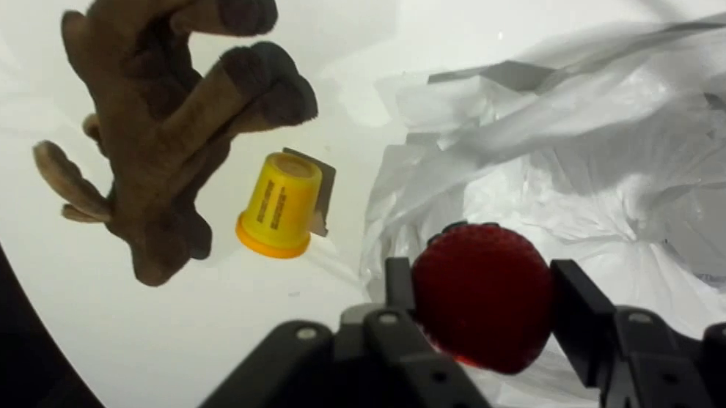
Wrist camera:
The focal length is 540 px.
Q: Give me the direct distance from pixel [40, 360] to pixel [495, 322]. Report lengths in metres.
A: About 2.296 metres.
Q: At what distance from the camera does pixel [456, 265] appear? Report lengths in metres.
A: About 0.154 metres.
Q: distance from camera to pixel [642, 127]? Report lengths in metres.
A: About 0.286 metres.
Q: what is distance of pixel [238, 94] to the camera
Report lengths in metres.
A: About 0.308 metres.
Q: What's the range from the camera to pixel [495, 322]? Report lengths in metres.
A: About 0.148 metres.
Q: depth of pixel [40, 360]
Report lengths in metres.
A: About 2.015 metres.
